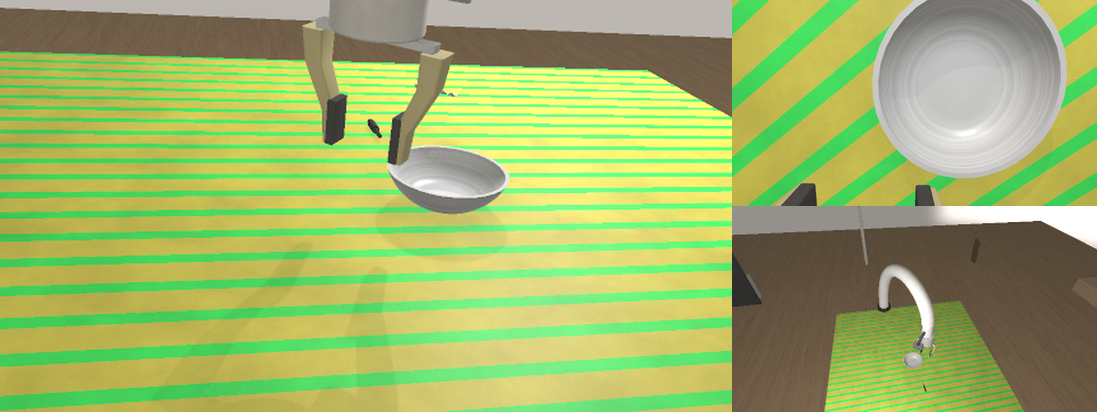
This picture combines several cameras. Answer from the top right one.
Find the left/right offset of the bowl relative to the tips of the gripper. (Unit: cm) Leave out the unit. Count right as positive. 6
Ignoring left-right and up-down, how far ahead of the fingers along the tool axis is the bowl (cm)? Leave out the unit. 4
